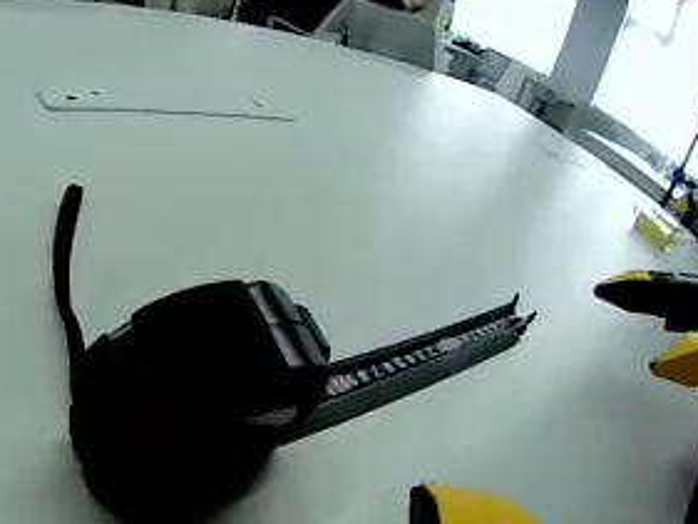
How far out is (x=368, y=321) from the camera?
331mm

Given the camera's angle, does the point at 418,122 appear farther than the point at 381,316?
Yes

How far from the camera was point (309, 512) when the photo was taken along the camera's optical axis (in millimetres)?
201

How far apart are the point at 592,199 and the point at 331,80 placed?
59.8 cm

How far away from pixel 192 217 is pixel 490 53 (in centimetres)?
608.2

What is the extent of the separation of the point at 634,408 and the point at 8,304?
46.2cm

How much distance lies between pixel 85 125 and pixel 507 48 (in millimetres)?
6360

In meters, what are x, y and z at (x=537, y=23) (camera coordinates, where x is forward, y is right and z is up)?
(5.542, 2.424, 2.728)

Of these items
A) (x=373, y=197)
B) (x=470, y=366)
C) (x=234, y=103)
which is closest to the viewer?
(x=470, y=366)

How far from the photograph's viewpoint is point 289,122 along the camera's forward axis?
0.600 metres

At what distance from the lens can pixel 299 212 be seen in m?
0.417

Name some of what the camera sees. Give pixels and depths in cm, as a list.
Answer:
- case (187, 396): 13.8 cm

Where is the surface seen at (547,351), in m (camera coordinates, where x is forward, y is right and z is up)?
(0.401, 0.165, -0.070)

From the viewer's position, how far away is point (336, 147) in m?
0.587

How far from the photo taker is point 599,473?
0.992ft

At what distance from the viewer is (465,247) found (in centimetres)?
49.9

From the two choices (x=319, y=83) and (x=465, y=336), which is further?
(x=319, y=83)

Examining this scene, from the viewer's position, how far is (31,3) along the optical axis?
2.452 ft
